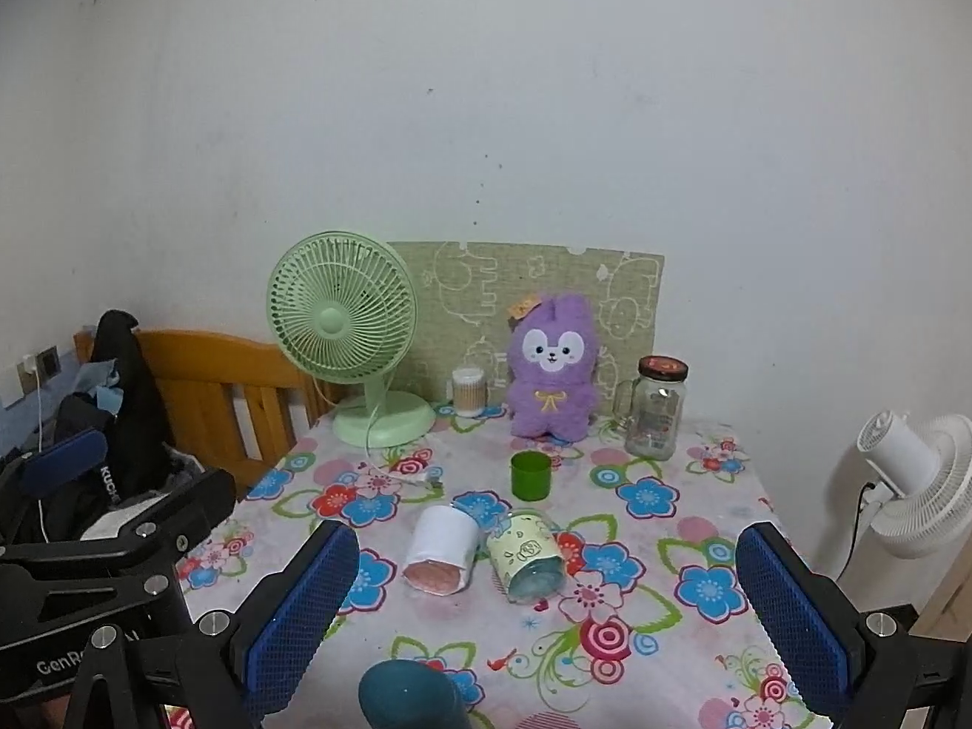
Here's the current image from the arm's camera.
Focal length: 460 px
Question: To put a marker next to the purple plush on the side nearest the white fan at (934, 475), should it go on the left or right of the purple plush in the photo? Format: JSON
Answer: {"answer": "right"}

Question: Would the green cup have a smaller row number than the purple plush in an image array where row 0 is the top? Format: JSON
Answer: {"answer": "no"}

Question: Scanning this photo from top to bottom, which do you reach first, the white fan at (934, 475) or the green fan at (342, 308)? Format: JSON
Answer: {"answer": "the green fan"}

Question: Looking through the camera, which side of the green fan at (342, 308) does the green cup sit on, right or left? Format: JSON
Answer: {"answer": "right"}

Question: If you cut out the white fan at (934, 475) and the green fan at (342, 308) and pasted them in a row reversing their left-to-right order, which would be leftmost, the white fan at (934, 475) or the green fan at (342, 308)? Format: JSON
Answer: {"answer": "the white fan"}

